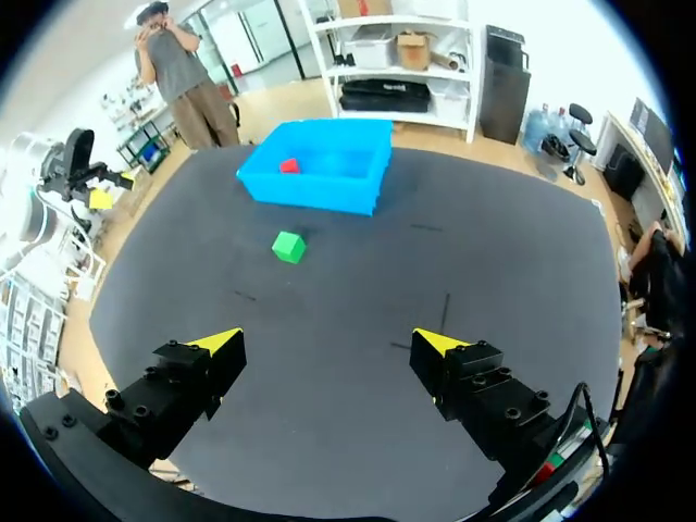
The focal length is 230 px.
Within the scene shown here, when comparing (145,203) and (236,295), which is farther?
(145,203)

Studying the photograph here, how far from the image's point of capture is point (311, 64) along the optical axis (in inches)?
100.76

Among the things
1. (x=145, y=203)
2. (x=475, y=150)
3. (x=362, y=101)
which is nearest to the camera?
(x=475, y=150)

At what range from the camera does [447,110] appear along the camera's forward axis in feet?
4.262

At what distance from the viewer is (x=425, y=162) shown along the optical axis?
0.365 m

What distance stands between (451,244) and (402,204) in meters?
0.094

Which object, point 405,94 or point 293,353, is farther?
point 405,94

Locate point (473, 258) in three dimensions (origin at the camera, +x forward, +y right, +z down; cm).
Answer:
(26.2, 18.0, 0.6)

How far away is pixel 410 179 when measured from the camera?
0.350 meters

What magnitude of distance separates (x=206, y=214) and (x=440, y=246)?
0.433 meters

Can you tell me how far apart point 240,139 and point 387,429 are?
2537 mm

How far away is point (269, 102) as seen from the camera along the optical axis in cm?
249.0

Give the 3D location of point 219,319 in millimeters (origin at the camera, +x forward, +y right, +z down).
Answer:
(294, -168, 95)

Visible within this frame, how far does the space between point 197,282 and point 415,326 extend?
340mm

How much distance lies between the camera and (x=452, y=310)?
9.35 inches

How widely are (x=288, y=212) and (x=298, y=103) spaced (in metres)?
2.507

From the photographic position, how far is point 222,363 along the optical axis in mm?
72

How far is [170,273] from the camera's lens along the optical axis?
1.179ft

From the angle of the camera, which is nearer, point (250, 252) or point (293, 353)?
point (293, 353)

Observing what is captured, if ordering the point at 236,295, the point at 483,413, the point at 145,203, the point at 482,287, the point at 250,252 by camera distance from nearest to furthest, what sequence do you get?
the point at 483,413 < the point at 482,287 < the point at 236,295 < the point at 250,252 < the point at 145,203

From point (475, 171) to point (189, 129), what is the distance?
1.533m

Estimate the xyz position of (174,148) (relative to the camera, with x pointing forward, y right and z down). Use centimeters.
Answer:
(292.4, -275.1, -179.7)

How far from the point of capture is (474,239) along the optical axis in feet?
0.898
